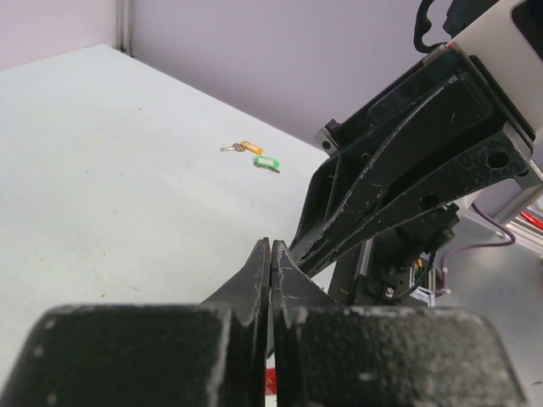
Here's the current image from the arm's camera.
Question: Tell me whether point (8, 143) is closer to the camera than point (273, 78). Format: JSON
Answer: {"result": true}

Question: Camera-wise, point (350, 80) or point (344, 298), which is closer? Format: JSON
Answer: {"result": "point (344, 298)"}

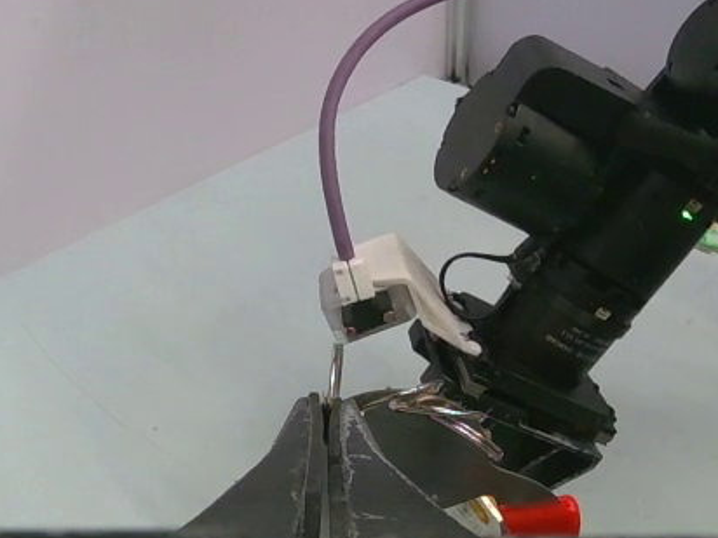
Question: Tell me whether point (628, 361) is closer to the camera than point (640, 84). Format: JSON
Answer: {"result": true}

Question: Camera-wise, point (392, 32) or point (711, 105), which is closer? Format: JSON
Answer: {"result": "point (711, 105)"}

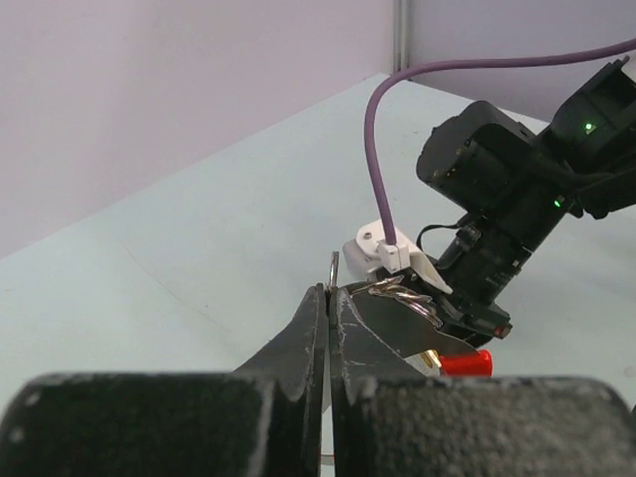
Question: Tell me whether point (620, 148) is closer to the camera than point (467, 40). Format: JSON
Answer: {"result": true}

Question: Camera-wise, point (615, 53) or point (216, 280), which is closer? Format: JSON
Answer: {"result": "point (615, 53)"}

